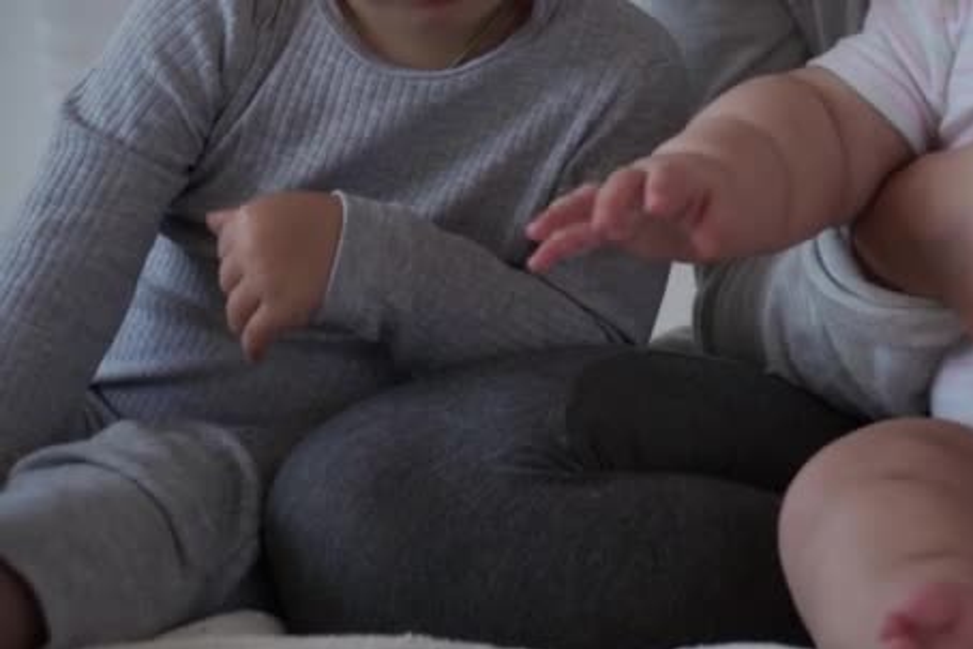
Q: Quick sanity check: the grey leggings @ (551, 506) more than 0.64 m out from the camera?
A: Yes
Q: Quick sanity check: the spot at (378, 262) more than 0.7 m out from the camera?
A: Yes
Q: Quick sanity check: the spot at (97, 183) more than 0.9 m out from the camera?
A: Yes
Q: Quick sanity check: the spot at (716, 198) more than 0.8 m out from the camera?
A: Yes
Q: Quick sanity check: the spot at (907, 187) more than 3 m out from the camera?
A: No
